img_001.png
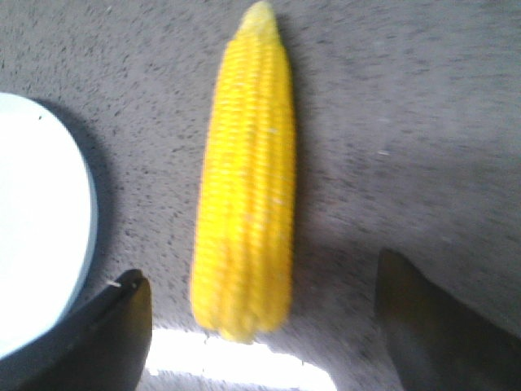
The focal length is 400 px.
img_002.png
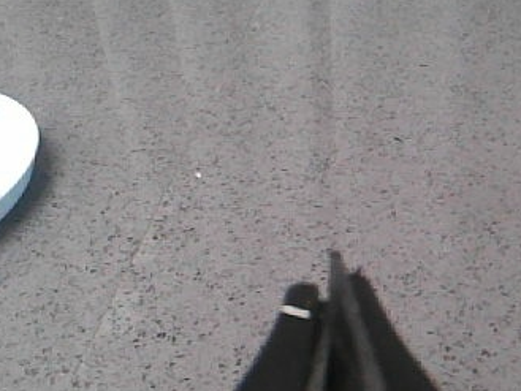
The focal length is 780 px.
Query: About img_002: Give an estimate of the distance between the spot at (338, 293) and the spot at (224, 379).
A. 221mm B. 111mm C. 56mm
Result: A
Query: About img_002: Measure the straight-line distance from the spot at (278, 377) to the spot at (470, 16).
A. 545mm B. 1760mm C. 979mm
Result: A
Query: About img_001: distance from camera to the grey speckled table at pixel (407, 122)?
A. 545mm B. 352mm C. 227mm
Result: C
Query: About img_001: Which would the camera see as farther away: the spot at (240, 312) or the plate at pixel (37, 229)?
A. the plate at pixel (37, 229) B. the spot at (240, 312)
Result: A
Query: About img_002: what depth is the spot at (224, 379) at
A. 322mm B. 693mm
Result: A
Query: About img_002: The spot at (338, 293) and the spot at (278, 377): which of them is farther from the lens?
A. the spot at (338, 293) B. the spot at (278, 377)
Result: A
